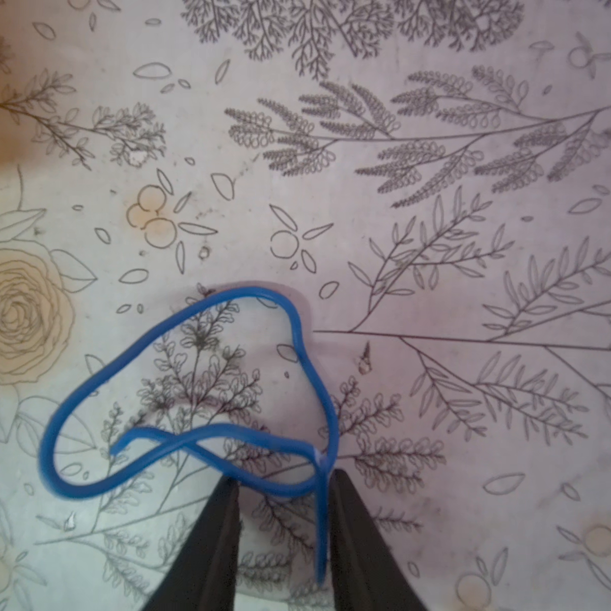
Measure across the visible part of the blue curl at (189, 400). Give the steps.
Actual size ≈ 7.3 cm
Opposite edges: (99, 370), (337, 450)
Size in pixels = √((337 - 99)² + (450 - 370)²) = 251 px
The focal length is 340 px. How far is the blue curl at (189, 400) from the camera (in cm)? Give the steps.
Distance from the camera = focal length · actual size / size in pixels = 340 · 7.3 / 251 = 9.9 cm
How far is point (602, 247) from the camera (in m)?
0.10
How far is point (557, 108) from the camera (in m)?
0.10
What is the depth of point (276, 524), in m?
0.10
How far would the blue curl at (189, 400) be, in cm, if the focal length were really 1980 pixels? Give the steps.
Distance from the camera = focal length · actual size / size in pixels = 1980 · 7.3 / 251 = 57.6 cm
